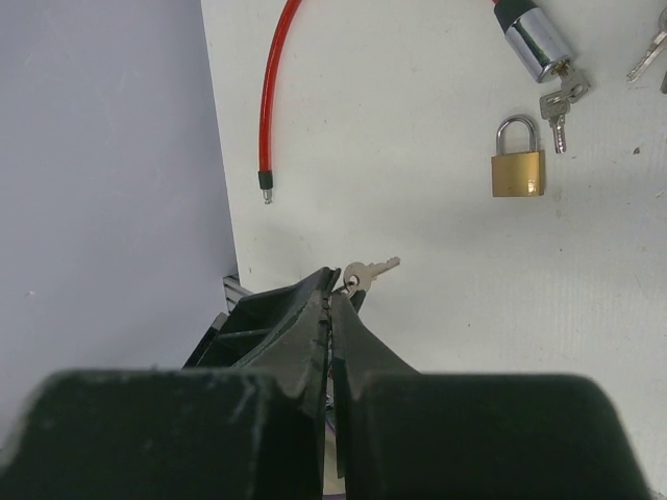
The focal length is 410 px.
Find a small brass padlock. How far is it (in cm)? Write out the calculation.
Location: (517, 174)
Endpoints: (518, 116), (518, 196)
Span in pixels = 196 - 116 = 80 px
Physical span ≈ 5.7 cm
Distance from the camera = focal length · physical span / span in pixels = 410 · 5.7 / 80 = 29.2 cm
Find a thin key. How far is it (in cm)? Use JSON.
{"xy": [647, 57], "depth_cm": 22.9}
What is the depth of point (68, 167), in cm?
61.7
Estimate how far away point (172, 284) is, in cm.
75.6
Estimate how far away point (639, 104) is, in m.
0.237
